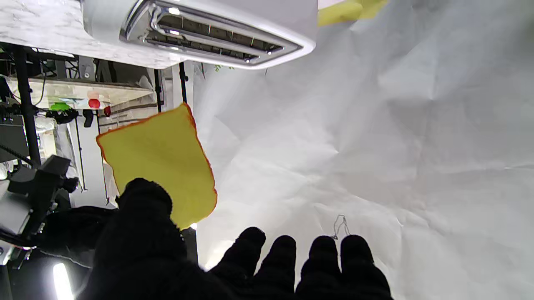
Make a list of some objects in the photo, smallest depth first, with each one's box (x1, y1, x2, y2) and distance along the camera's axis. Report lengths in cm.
1. white toaster: [82, 0, 318, 69]; 21.5 cm
2. yellow object: [96, 104, 217, 229]; 26.5 cm
3. red ball: [88, 99, 101, 108]; 172.4 cm

